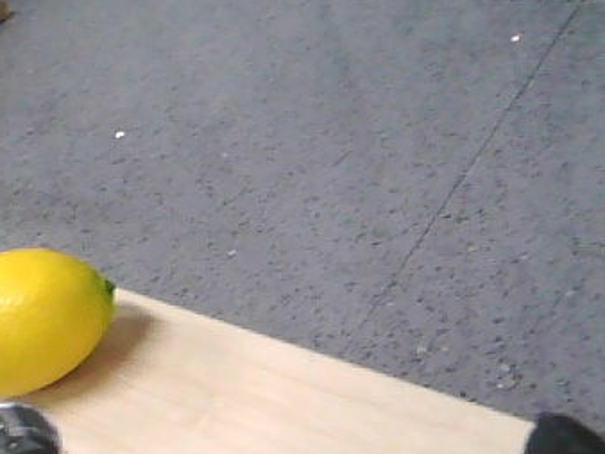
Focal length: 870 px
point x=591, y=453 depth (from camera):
10.3cm
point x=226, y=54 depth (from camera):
64.5cm
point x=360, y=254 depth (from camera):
44.7cm
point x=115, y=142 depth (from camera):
59.3cm
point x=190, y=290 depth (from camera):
45.9cm
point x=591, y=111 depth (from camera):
48.6cm
